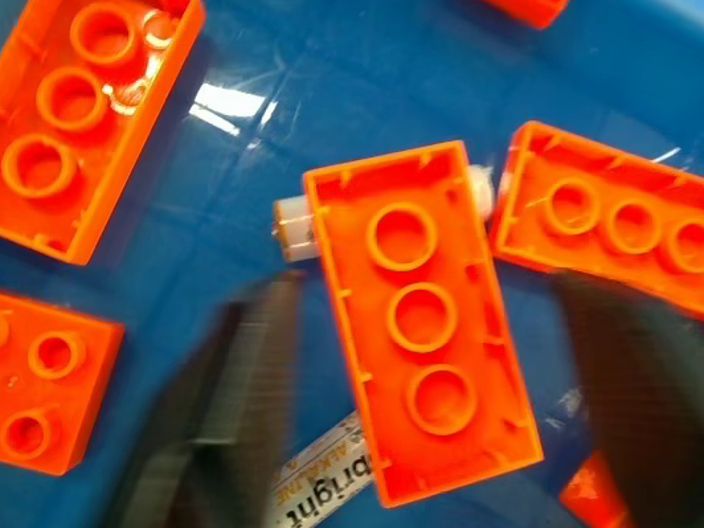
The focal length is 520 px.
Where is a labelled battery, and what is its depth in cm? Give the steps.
Location: (316, 495)
Opposite edges: (293, 458), (334, 510)
Size in the image = sqrt((334 - 293)^2 + (510 - 458)^2) = 66 px
Real size ≈ 1.3 cm
Distance from the camera = focal length * real size / size in the image = 520 * 1.3 / 66 = 10.2 cm
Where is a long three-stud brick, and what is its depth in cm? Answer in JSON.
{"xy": [425, 316], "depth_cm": 10.0}
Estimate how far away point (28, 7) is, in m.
0.103
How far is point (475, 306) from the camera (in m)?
0.100
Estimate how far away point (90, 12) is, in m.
0.105
